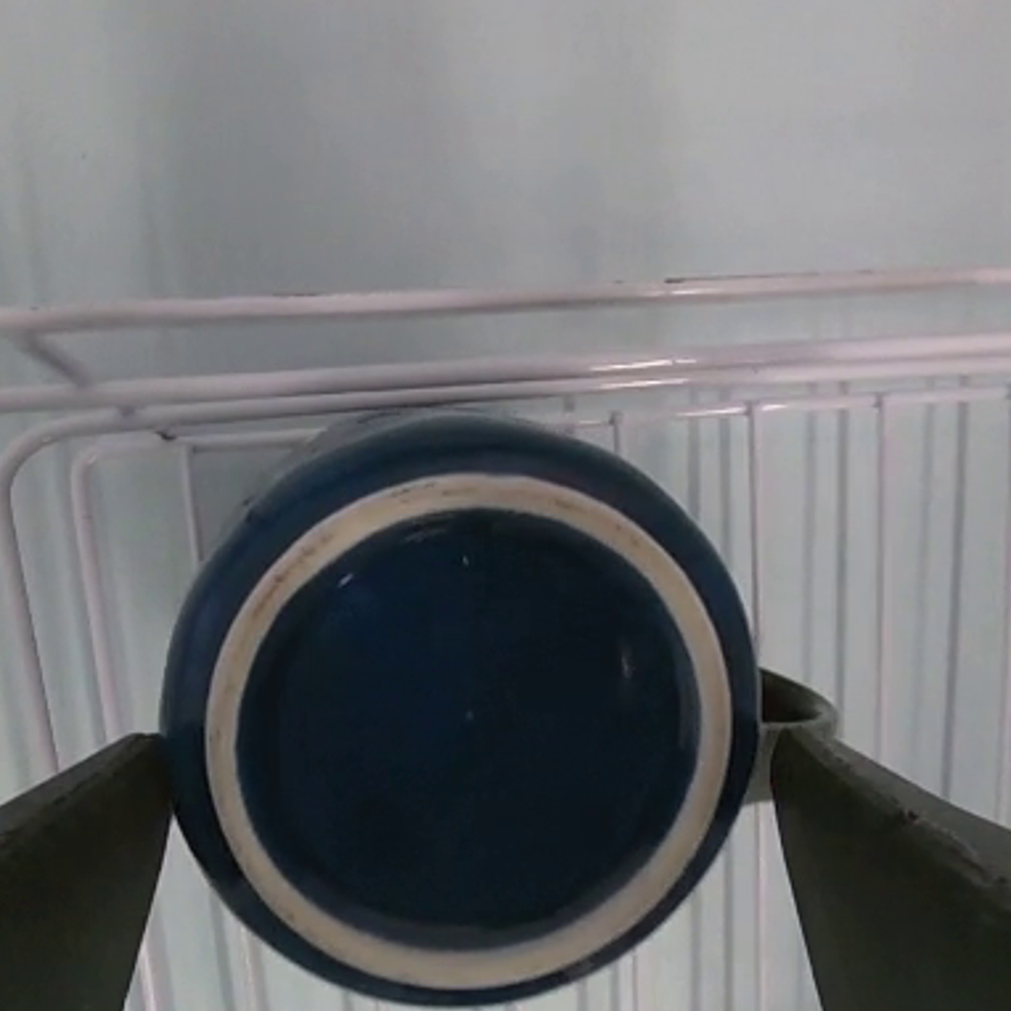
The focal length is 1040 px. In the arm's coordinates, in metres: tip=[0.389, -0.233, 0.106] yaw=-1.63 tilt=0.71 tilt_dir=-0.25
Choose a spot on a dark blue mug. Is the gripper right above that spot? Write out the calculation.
Dark blue mug: at (459, 697)
Where the gripper would land: (469, 755)
Gap right in the picture ≈ -0.003 m
Gap up in the picture ≈ 0.011 m
Picture right, in the arm's axes = (cos(yaw), sin(yaw)) = (cos(-1.63), sin(-1.63)) = (-0.059, -0.998)
Picture up, in the arm's axes = (-sin(yaw), cos(yaw)) = (0.998, -0.059)
Move = gap right × picture right + gap up × picture up = -0.003 × (-0.059, -0.998) + 0.011 × (0.998, -0.059) = (0.011, 0.002) m
Target = tip + move = (0.389, -0.233) + (0.011, 0.002) = (0.400, -0.231) m
Length of the move = √(0.011² + 0.002²) = 0.011 m
Lined up (within 0.02 m)? 0.011 < 0.02, so yes
